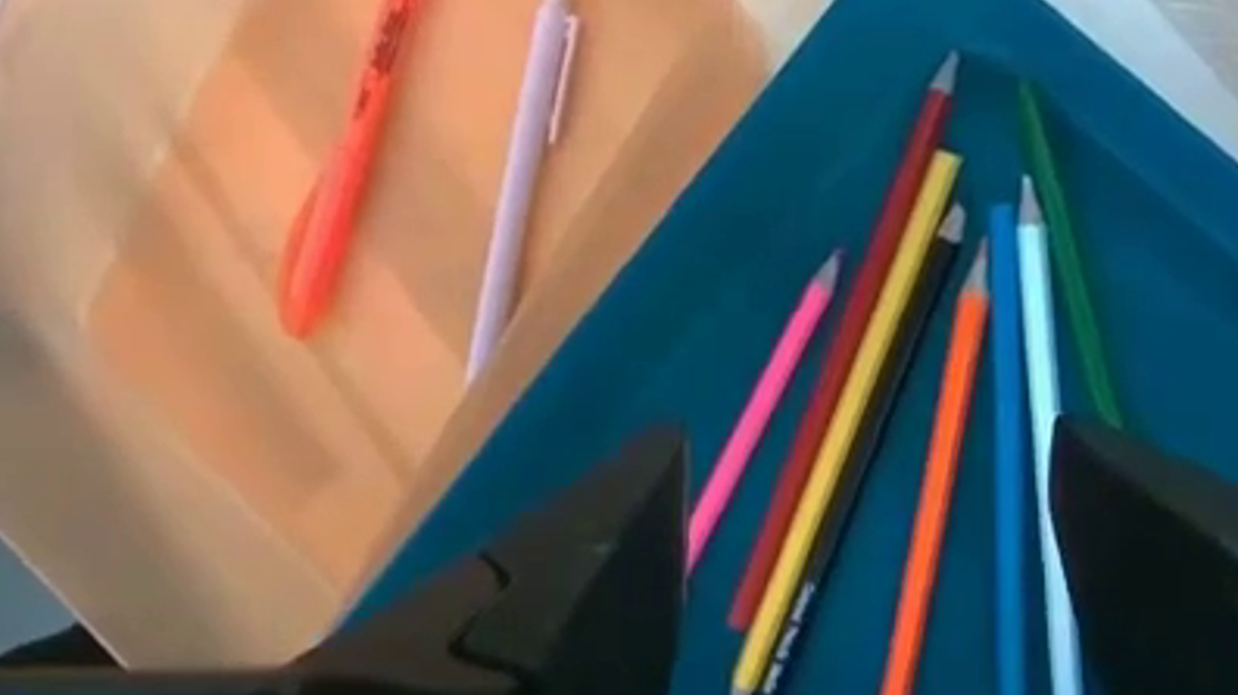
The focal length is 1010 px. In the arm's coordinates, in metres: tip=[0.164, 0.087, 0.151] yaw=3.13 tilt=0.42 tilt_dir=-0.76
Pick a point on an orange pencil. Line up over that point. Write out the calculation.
Orange pencil: pixel (968, 331)
Where the gripper would land: (1004, 307)
Error right in the image ≈ -0.010 m
Error up in the image ≈ -0.007 m
Image right, in the arm's axes = (cos(yaw), sin(yaw)) = (cos(3.13), sin(3.13)) = (-1.000, 0.012)
Image up, in the arm's axes = (-sin(yaw), cos(yaw)) = (-0.012, -1.000)
Move = error right * image right + error up * image up = -0.010 * (-1.000, 0.012) + (-0.007) * (-0.012, -1.000) = (0.010, 0.007) m
Target = tip + move = (0.164, 0.087) + (0.010, 0.007) = (0.174, 0.094) m
Distance to move = sqrt(0.010^2 + 0.007^2) = 0.012 m
Lined up to begin with (within 0.02 m)? 0.012 < 0.02, so yes
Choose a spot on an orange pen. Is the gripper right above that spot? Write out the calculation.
Orange pen: pixel (322, 225)
Where the gripper would land: (1004, 307)
Error right in the image ≈ -0.218 m
Error up in the image ≈ 0.018 m
Image right, in the arm's axes = (cos(yaw), sin(yaw)) = (cos(3.13), sin(3.13)) = (-1.000, 0.012)
Image up, in the arm's axes = (-sin(yaw), cos(yaw)) = (-0.012, -1.000)
Move = error right * image right + error up * image up = -0.218 * (-1.000, 0.012) + 0.018 * (-0.012, -1.000) = (0.218, -0.021) m
Target = tip + move = (0.164, 0.087) + (0.218, -0.021) = (0.382, 0.066) m
Distance to move = sqrt(0.218^2 + (-0.021)^2) = 0.219 m
Lined up (within 0.02 m)? 0.219 >= 0.02, so no
